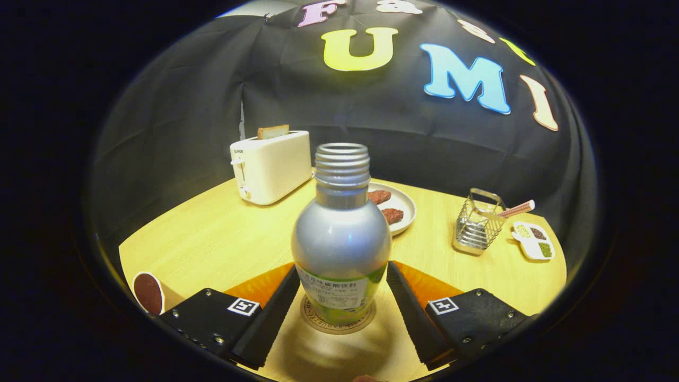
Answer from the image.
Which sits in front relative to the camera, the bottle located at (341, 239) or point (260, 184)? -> The bottle located at (341, 239).
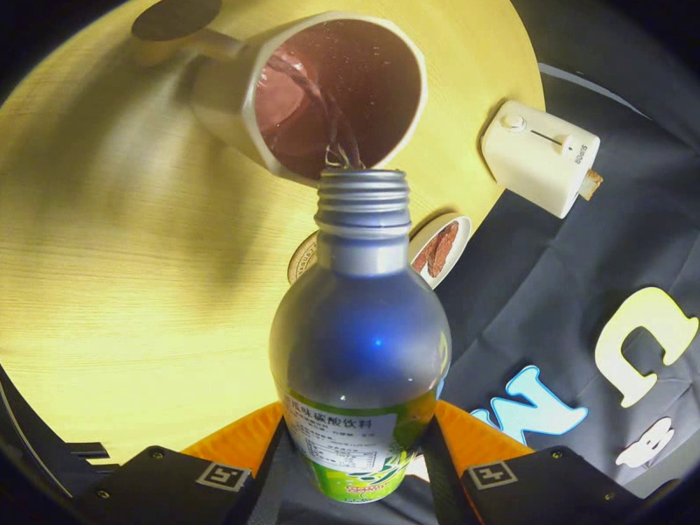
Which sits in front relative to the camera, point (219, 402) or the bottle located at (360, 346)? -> The bottle located at (360, 346).
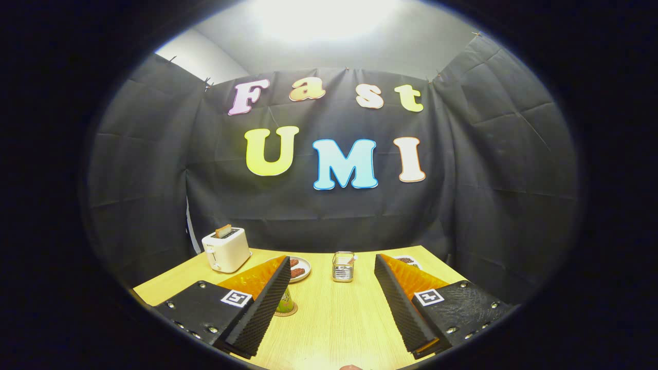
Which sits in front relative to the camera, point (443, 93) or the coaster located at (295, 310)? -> The coaster located at (295, 310).
